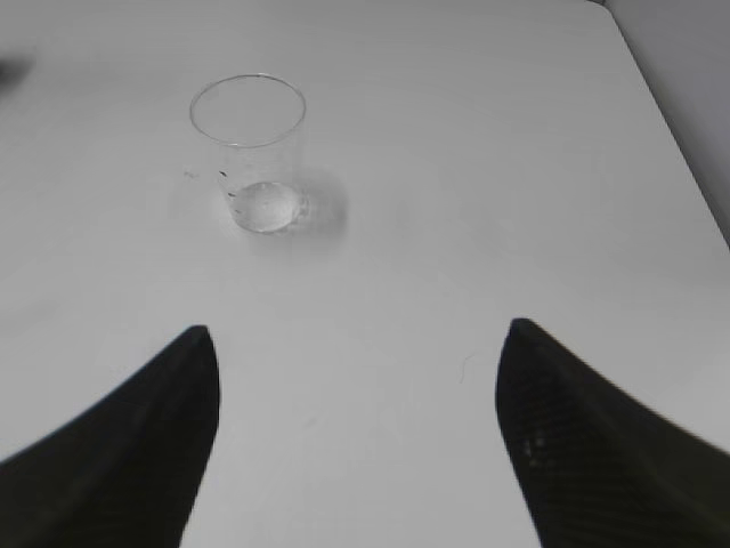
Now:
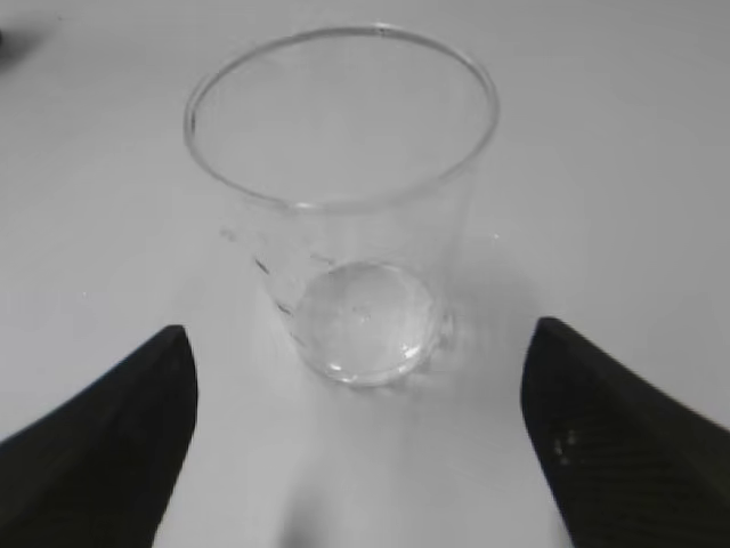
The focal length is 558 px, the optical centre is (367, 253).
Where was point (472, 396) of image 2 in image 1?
[316, 231]
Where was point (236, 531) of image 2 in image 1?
[221, 287]
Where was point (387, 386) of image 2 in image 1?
[278, 231]
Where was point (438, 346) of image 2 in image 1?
[300, 214]
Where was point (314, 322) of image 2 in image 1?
[245, 197]
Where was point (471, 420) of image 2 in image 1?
[316, 239]
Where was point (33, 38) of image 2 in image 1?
[20, 62]
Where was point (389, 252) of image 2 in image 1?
[273, 162]
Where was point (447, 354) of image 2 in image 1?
[305, 216]
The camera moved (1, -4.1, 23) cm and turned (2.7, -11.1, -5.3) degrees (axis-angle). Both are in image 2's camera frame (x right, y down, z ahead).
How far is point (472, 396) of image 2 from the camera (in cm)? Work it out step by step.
Match in image 1: (316, 231)
Lens distortion: small
Corrected for the turn = (316, 231) rotated by (-2.7, 11.1, 5.3) degrees = (425, 258)
Shift in y = 258 − 396 = -138 px
Pixels from centre = 258 − 253 = 5 px
Depth = (focal length × move down − pixels from centre × move ahead) / shift = (558 × (-4.1) − 5 × 23) / (-138) = (-2287.8 − 115) / (-138) = -2402.8 / (-138) = 17.4 cm
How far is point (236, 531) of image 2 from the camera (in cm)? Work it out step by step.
Match in image 1: (221, 287)
Lens distortion: small
Corrected for the turn = (221, 287) rotated by (-2.7, 11.1, 5.3) degrees = (328, 304)
Shift in y = 304 − 531 = -227 px
Pixels from centre = 304 − 253 = 51 px
Depth = (focal length × move down − pixels from centre × move ahead) / shift = (558 × (-4.1) − 51 × 23) / (-227) = (-2287.8 − 1173) / (-227) = -3460.8 / (-227) = 15.2 cm
